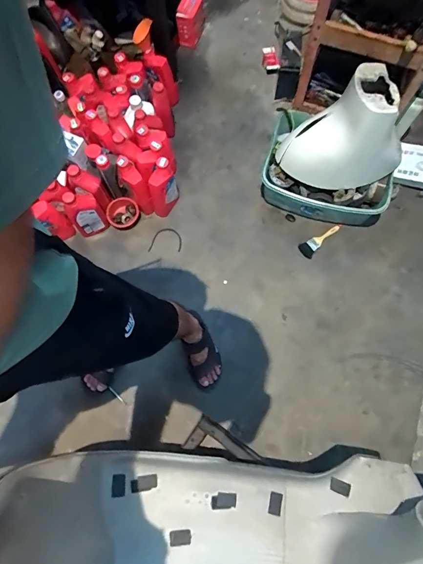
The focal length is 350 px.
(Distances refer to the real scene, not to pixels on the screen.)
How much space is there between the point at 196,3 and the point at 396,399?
1711 millimetres

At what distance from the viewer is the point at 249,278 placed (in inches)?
50.48

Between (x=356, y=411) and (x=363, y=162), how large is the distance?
811 millimetres

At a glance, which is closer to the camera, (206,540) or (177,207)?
(206,540)

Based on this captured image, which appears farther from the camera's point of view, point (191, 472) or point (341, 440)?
point (341, 440)

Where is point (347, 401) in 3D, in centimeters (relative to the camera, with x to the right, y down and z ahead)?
(45.0, 39.5, 116.7)

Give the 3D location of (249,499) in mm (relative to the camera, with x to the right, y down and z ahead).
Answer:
(80, 460, 745)

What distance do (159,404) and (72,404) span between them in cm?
28.9

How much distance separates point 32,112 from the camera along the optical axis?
223mm

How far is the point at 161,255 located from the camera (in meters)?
1.34

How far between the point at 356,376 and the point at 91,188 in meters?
1.10

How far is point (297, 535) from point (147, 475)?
332 millimetres

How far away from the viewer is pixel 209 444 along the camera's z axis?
109.8 cm

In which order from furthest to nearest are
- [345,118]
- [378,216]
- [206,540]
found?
[378,216] > [345,118] > [206,540]

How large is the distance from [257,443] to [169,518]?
49.3cm

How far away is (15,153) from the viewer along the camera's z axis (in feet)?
0.68

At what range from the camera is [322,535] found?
0.72 meters

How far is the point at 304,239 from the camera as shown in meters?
1.29

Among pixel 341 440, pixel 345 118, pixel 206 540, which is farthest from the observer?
pixel 341 440

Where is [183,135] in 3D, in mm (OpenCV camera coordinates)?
(-114, -591, 1425)

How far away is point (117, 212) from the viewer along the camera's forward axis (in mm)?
1372

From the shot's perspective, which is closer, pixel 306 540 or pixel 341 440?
pixel 306 540

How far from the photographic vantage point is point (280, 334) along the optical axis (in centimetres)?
122.1
